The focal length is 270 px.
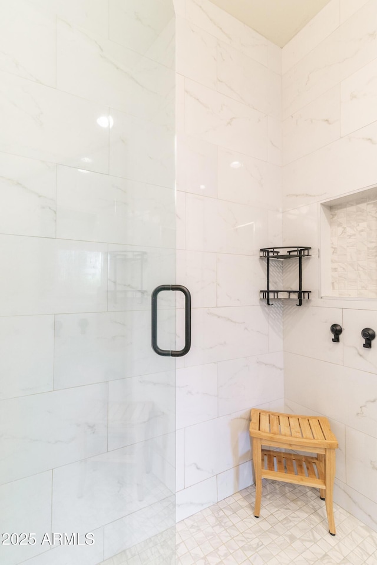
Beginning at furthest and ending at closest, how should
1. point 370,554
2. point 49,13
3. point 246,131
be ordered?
point 246,131, point 370,554, point 49,13

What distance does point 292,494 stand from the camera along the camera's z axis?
1405mm

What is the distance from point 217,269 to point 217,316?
0.24 meters

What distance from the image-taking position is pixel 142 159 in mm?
960

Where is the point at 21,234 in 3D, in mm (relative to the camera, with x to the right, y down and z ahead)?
(-440, -127, 719)

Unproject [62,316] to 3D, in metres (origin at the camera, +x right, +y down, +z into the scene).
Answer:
(-0.36, 0.10, 0.78)

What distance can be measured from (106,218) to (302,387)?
4.54 ft

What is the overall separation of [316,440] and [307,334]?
52 centimetres

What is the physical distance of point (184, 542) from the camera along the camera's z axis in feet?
3.76

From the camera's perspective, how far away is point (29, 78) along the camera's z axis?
720mm

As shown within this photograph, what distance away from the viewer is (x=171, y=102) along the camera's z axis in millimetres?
1164

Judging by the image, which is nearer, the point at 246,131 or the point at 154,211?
the point at 154,211

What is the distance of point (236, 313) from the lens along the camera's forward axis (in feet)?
4.83

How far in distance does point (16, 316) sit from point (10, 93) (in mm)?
575

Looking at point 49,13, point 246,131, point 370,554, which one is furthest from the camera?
point 246,131

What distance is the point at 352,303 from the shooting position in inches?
50.9

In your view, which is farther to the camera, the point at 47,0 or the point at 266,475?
the point at 266,475

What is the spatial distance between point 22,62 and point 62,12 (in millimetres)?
207

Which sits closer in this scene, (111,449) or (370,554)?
(111,449)

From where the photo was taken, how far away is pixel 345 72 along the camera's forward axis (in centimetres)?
133

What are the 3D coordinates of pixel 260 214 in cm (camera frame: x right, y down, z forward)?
(42, -39, 157)

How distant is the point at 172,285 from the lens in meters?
1.10

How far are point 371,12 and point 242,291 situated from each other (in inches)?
54.9
